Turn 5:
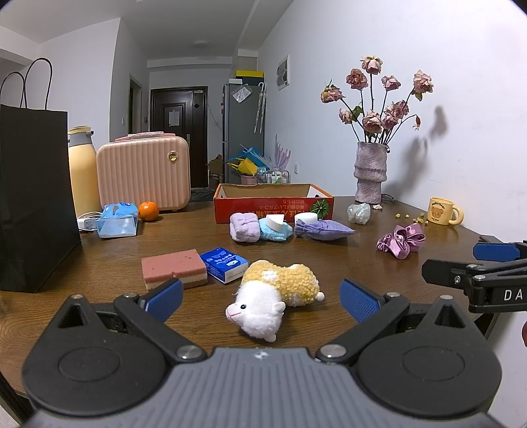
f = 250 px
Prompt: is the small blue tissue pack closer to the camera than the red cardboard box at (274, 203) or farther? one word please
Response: closer

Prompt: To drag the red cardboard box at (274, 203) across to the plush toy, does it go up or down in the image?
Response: down

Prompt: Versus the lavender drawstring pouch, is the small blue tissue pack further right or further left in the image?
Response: left

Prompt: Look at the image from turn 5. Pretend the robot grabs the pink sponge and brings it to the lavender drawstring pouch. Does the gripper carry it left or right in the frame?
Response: right

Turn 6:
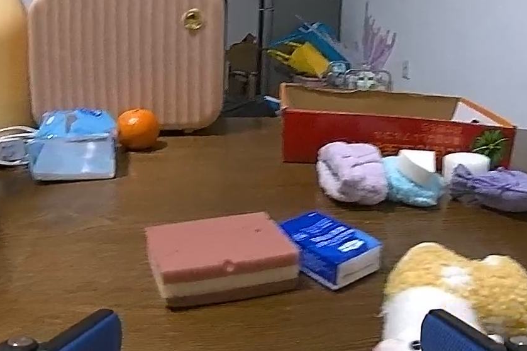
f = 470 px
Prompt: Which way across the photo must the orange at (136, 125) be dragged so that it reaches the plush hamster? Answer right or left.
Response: right

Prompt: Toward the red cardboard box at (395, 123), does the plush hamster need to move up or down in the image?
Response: up

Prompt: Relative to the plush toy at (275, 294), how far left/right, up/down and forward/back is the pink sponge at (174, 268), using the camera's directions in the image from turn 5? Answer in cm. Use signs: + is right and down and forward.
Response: [-14.8, -1.4, 7.4]

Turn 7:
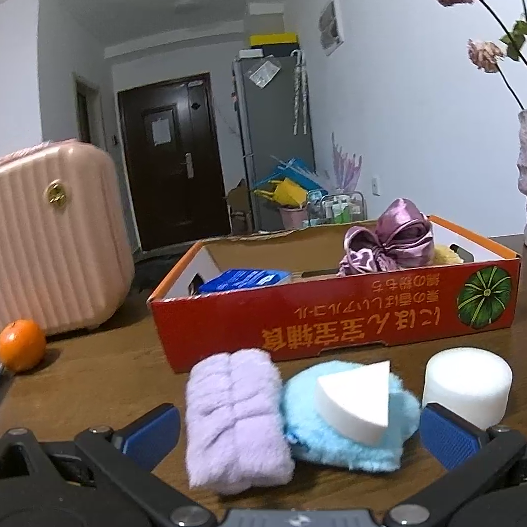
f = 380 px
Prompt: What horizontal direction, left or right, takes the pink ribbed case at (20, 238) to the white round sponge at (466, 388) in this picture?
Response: right

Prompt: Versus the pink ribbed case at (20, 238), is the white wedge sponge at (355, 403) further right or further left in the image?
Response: right

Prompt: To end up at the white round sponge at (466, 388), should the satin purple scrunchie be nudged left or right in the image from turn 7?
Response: right

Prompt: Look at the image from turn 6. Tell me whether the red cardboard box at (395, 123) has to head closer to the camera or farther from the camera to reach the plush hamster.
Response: closer

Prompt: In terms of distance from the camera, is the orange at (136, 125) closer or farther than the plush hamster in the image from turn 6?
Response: farther

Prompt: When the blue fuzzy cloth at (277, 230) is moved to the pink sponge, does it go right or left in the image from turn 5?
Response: left

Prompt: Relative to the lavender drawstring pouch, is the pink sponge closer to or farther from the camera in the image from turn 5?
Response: closer

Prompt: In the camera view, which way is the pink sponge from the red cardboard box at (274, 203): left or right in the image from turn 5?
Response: left

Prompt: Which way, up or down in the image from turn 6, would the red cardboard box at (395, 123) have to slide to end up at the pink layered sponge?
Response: down

